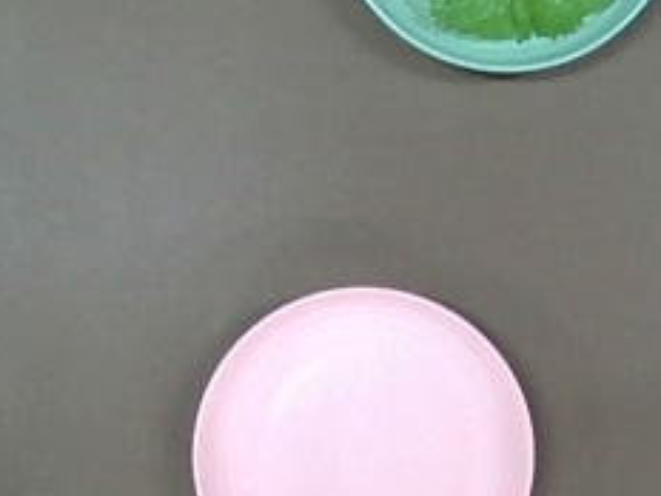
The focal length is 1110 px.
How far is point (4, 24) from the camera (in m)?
0.639
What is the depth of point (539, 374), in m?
0.666
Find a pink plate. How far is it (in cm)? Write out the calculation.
Pixel: (360, 431)
Edge pixels: (195, 456), (531, 456)
Size in the image = 531 − 195 = 336 px
Real size ≈ 19.8 cm
Depth = focal length × real size / size in the image = 1110 × 19.8 / 336 = 65.4 cm
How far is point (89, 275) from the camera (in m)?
0.656
